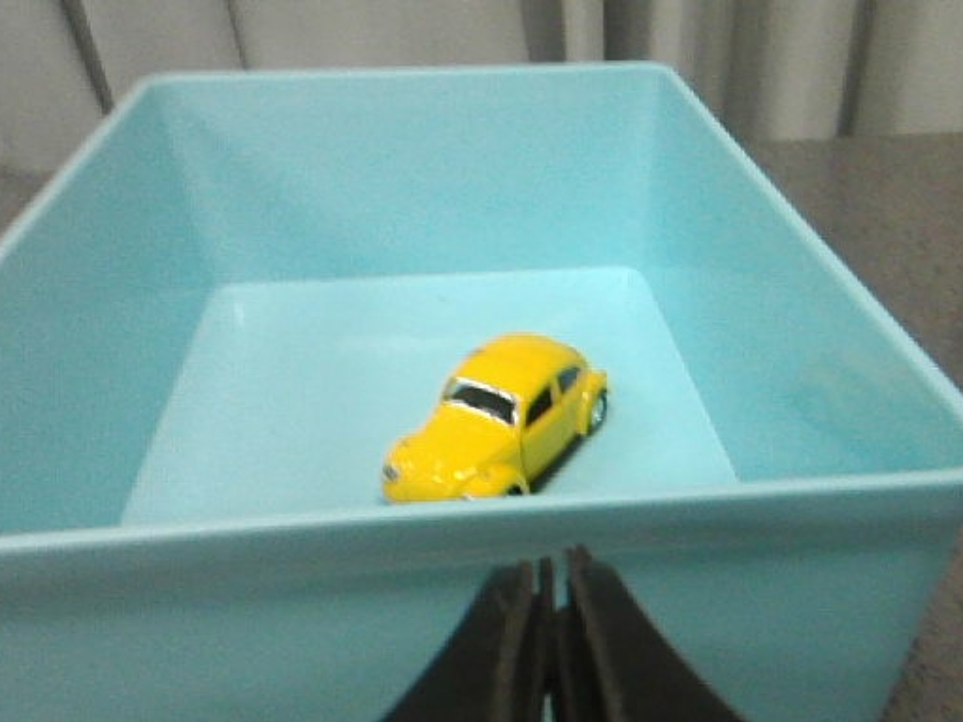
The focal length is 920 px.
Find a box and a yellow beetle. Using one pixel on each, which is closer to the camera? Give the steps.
Box: at (238, 296), depth ≈ 46.1 cm
Yellow beetle: at (522, 394), depth ≈ 32.1 cm
Depths: 32.1 < 46.1
Closer: yellow beetle
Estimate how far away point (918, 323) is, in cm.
44.6
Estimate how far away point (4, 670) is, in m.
0.185
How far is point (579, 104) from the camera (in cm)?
43.7
